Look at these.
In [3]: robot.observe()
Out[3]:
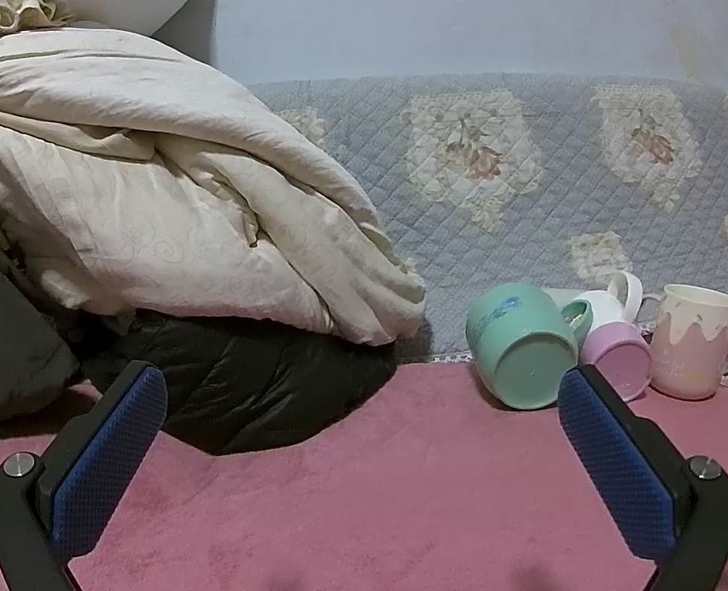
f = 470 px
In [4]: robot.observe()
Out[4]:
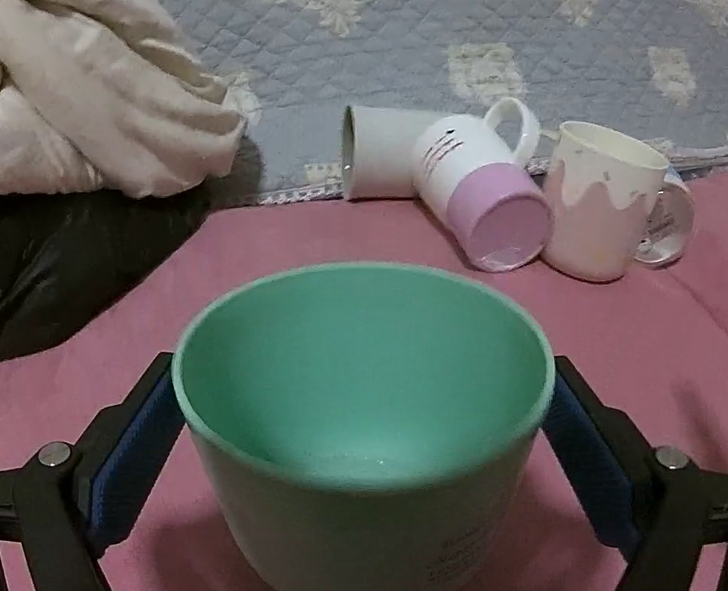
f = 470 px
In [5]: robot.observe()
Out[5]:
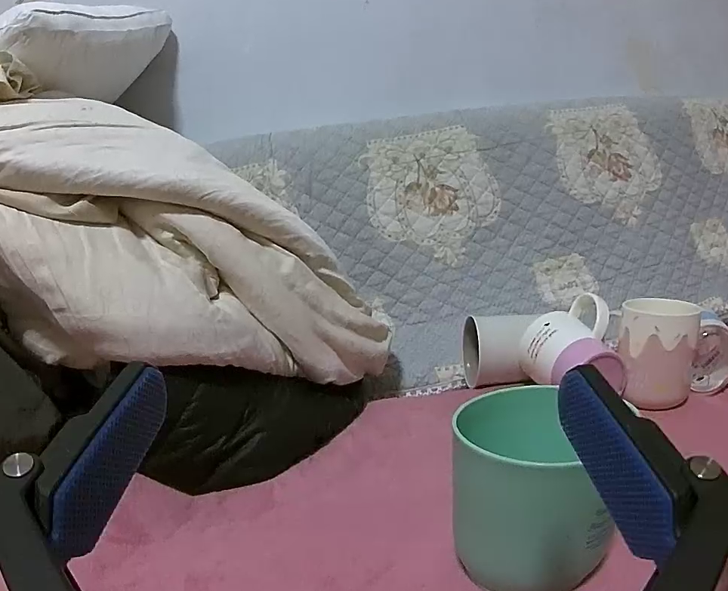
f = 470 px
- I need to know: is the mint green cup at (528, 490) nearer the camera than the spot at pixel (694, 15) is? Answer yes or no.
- Yes.
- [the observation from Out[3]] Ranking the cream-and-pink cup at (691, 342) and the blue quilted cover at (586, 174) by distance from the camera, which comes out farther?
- The blue quilted cover is further.
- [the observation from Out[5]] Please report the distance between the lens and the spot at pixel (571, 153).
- The camera is 0.635 meters from the spot at pixel (571, 153).
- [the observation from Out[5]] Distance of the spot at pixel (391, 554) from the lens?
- I'd say 0.239 meters.
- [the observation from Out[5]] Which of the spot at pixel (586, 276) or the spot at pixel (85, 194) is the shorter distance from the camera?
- Pretty sure it's the spot at pixel (85, 194).
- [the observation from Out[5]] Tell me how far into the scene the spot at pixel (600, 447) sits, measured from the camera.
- About 0.089 meters.
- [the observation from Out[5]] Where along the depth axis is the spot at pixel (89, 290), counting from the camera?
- 0.294 meters from the camera.
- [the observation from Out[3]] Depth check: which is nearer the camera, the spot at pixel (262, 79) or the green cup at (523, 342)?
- The green cup at (523, 342).
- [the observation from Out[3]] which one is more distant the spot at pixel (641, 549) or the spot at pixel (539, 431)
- The spot at pixel (539, 431).
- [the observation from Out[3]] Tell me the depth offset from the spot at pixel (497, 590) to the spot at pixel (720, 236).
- 0.383 meters farther.
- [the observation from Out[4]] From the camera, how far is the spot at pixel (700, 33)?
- 0.462 meters from the camera.
